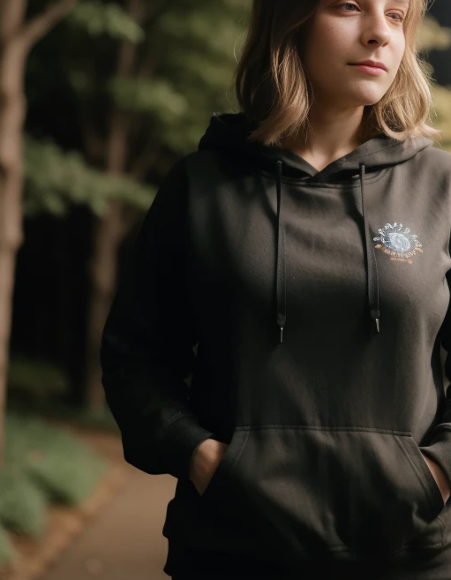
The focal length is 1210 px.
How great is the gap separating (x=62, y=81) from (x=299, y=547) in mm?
16733

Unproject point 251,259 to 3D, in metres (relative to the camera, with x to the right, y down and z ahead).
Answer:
(0.05, -0.06, 2.41)

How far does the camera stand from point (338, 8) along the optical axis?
2511 millimetres

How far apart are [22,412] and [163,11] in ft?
22.3

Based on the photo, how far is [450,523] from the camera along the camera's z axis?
7.96ft

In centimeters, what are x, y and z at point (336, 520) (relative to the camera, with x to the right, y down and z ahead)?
(21, 44, 230)

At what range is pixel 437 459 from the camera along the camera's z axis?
2.34 m

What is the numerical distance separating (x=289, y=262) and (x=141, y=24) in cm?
1762

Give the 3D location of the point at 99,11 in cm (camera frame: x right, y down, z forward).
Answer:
(-123, -272, 1180)

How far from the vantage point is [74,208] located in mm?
27761

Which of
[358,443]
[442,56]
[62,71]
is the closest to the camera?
[358,443]

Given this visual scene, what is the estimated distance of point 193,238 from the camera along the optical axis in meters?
2.45

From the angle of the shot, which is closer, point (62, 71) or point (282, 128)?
point (282, 128)

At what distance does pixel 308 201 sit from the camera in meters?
2.52

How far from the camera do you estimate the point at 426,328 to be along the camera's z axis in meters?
2.41

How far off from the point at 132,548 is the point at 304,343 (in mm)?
7431

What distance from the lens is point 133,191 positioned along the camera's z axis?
15.6 meters

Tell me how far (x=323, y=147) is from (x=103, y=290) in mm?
18895

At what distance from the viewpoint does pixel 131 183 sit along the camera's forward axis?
15601 mm

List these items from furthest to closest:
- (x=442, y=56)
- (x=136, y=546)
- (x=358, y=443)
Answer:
1. (x=442, y=56)
2. (x=136, y=546)
3. (x=358, y=443)

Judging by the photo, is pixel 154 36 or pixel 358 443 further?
pixel 154 36

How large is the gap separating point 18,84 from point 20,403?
10.9 m

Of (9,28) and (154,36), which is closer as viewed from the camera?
(9,28)
